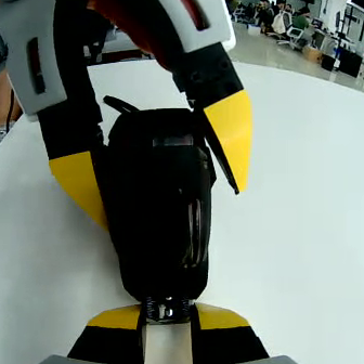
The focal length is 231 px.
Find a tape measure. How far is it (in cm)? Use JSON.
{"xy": [162, 201], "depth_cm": 9.1}
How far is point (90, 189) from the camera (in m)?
0.103
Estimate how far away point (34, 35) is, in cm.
6.9
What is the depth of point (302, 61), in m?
2.974
